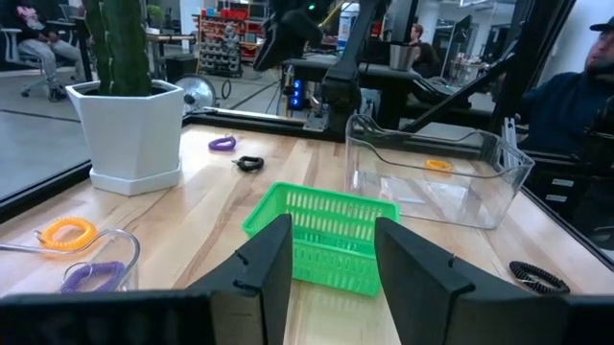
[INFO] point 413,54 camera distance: 43 in.
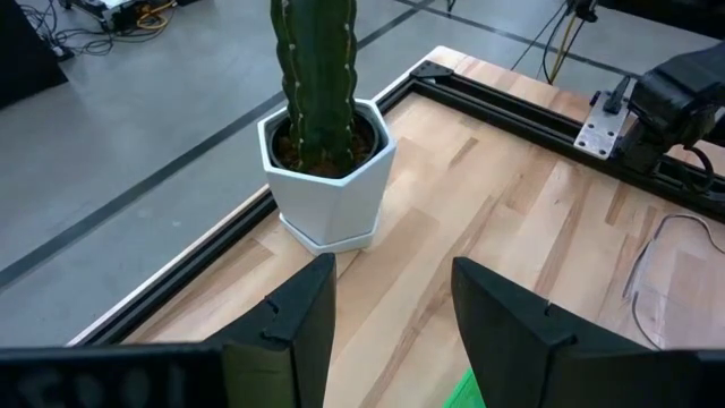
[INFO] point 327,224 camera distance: 15 in.
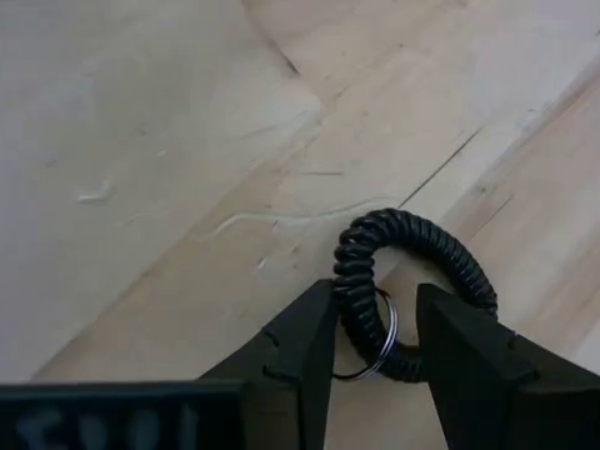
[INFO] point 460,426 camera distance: 3 in.
